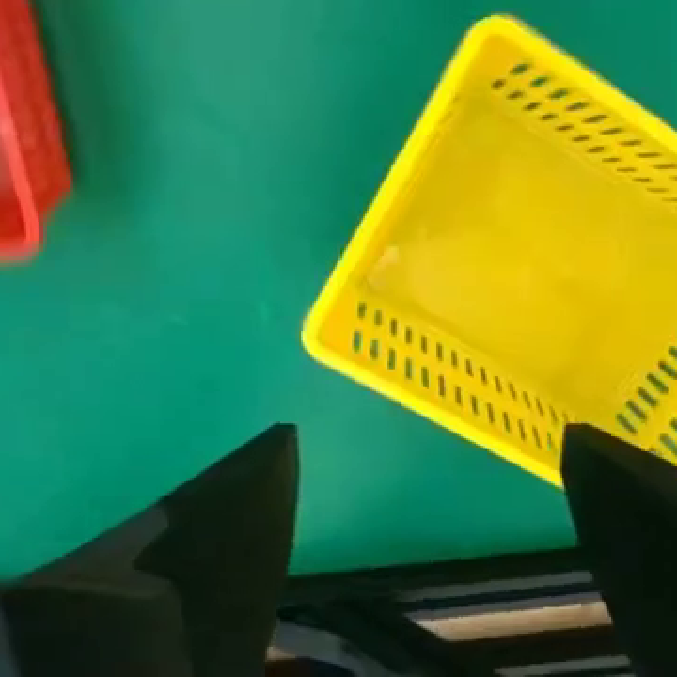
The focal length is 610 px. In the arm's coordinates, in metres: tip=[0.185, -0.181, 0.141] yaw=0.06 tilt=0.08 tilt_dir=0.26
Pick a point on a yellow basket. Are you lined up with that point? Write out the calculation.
Yellow basket: at (578, 322)
Spot straight below the gripper: (371, 267)
Error right in the picture ≈ 0.095 m
Error up in the picture ≈ -0.027 m
Picture right, in the arm's axes = (cos(yaw), sin(yaw)) = (cos(0.06), sin(0.06)) = (0.998, 0.060)
Picture up, in the arm's axes = (-sin(yaw), cos(yaw)) = (-0.060, 0.998)
Move = error right * picture right + error up * picture up = 0.095 * (0.998, 0.060) + (-0.027) * (-0.060, 0.998) = (0.096, -0.021) m
New position = tip + move = (0.185, -0.181) + (0.096, -0.021) = (0.281, -0.202) m
Distance to move = sqrt(0.096^2 + (-0.021)^2) = 0.098 m
Lined up (within 0.02 m)? 0.098 >= 0.02, so no
